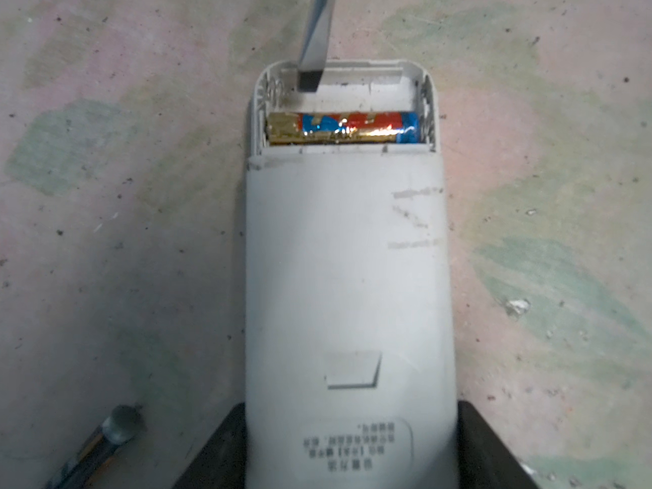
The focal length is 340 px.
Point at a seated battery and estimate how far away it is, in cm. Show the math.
Pixel: (388, 126)
Edge pixels: (265, 128), (419, 127)
Size in the image = sqrt((419 - 265)**2 + (128 - 127)**2) = 154 px
Actual size ~ 4.4 cm
Depth = focal length * actual size / size in the image = 340 * 4.4 / 154 = 9.7 cm
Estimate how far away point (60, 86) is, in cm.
12.6
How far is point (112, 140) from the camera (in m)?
0.121
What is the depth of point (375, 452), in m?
0.081
